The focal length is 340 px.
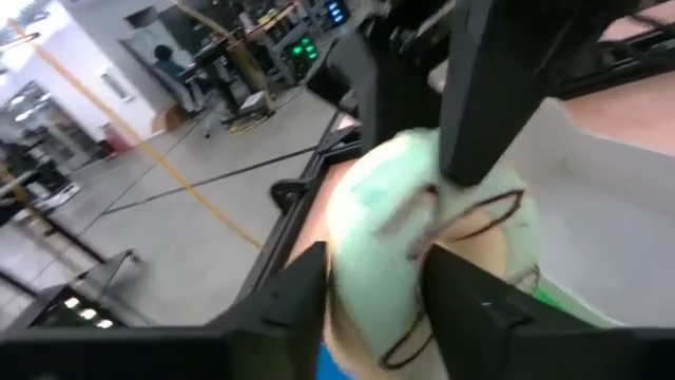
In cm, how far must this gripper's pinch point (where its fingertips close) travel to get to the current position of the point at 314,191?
41.2

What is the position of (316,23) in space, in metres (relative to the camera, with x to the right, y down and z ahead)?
(-0.358, -2.604, 5.222)

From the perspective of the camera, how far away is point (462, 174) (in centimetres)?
8.9

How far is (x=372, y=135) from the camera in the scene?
0.125m

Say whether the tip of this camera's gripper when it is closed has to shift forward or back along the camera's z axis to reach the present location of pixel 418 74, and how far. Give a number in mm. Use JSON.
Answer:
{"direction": "forward", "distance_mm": 43}

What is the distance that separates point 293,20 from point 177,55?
162.4cm

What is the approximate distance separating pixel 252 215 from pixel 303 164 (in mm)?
572

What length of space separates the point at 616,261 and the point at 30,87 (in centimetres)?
658.9

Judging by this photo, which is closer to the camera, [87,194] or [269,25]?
[269,25]

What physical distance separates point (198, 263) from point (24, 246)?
2251 millimetres

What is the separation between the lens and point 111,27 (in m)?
4.680

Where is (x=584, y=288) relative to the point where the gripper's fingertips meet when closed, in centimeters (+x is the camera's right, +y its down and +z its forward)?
(16.5, 4.9, 13.2)

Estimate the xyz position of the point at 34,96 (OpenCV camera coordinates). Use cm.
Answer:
(-433.5, -137.2, 478.9)

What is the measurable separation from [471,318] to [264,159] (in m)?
3.166

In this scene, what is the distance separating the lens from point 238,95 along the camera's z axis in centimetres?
460.1

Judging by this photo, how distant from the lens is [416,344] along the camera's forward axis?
9.8 cm

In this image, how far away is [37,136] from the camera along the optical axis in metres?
4.846

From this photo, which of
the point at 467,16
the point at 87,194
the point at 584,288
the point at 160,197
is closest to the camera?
the point at 467,16

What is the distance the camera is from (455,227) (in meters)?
0.098

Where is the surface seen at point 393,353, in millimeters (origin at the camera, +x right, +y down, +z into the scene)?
(15, 45, 97)

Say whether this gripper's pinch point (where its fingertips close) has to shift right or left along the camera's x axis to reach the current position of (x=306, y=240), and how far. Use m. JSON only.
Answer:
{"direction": "left", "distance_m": 0.054}

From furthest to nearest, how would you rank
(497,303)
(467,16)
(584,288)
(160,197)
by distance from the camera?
(160,197)
(584,288)
(467,16)
(497,303)

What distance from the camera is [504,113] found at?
92mm

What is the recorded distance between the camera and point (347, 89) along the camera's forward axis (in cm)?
19.7

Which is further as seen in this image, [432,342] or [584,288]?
[584,288]

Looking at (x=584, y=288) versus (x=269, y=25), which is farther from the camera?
(x=269, y=25)

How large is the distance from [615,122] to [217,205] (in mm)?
2841
